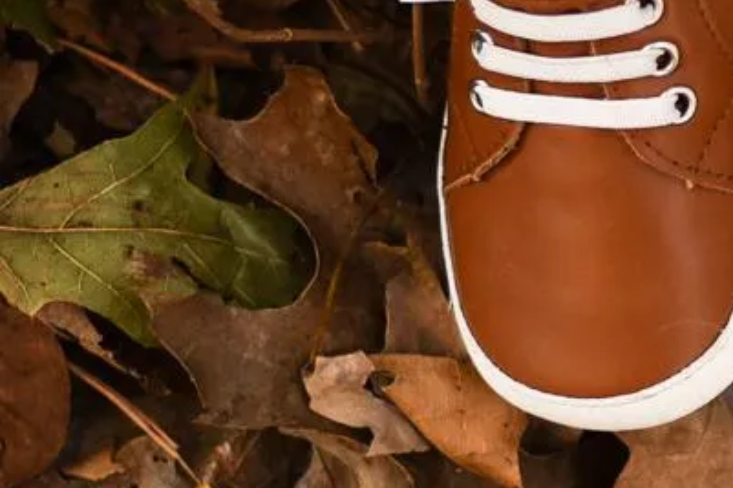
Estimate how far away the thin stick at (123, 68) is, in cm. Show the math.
Endpoints: (61, 38), (177, 101)
Actual size ≈ 2.6 cm
Apparent size = √((177 - 61)² + (101 - 38)²) = 132 px
Focal length ≈ 3980 px
Distance = focal length · actual size / apparent size = 3980 · 2.6 / 132 = 78.4 cm
